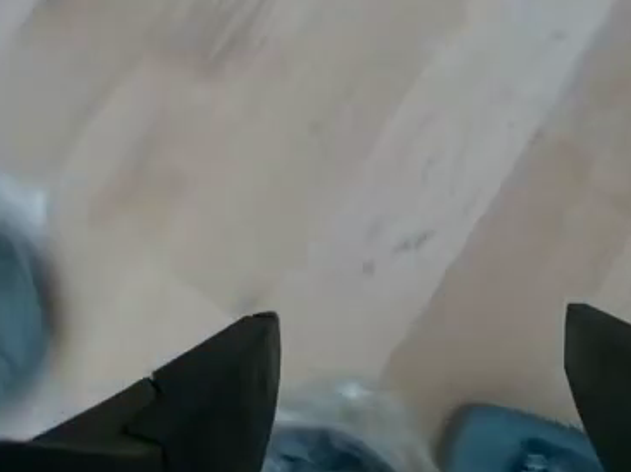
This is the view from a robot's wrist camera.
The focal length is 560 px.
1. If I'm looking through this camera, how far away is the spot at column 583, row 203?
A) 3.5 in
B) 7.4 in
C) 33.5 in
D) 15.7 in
B
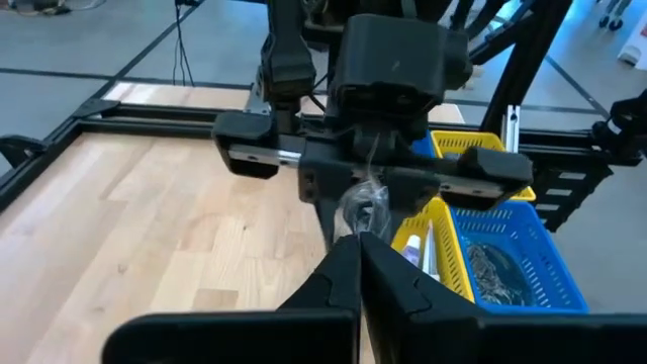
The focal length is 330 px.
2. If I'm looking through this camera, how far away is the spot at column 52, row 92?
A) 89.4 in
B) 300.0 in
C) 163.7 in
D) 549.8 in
A
